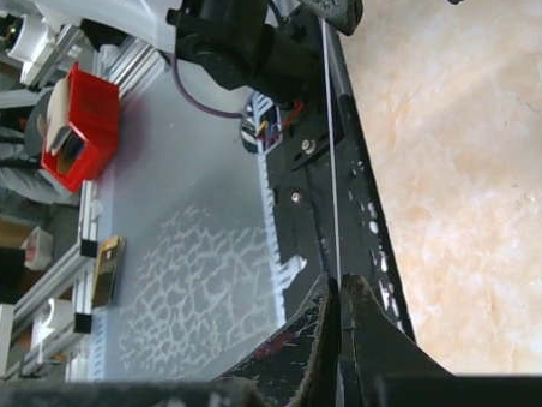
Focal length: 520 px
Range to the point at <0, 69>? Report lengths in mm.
Somewhere near 2965 mm.
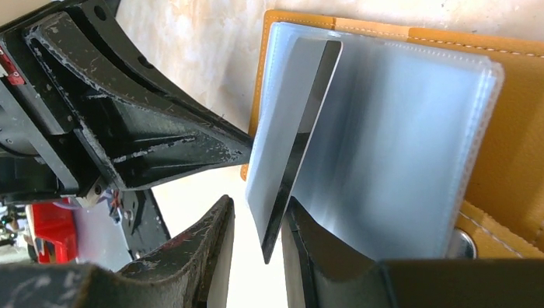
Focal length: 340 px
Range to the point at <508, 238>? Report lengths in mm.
Somewhere near 90 mm.
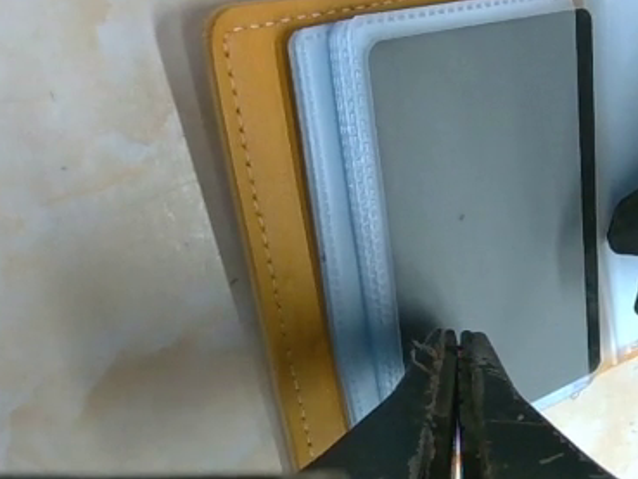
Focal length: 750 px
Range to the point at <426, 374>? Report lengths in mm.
Somewhere near 117 mm.
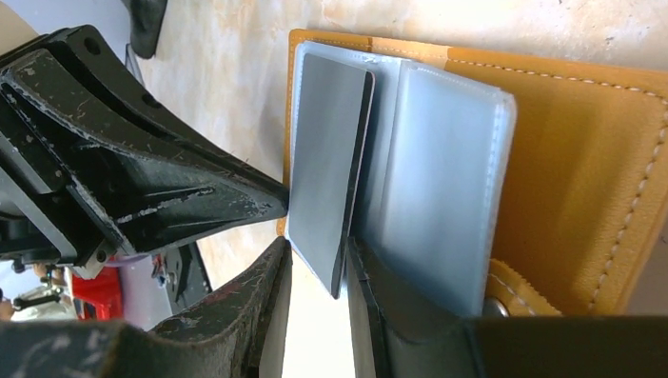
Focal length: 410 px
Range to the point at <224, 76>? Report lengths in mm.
Somewhere near 281 mm.
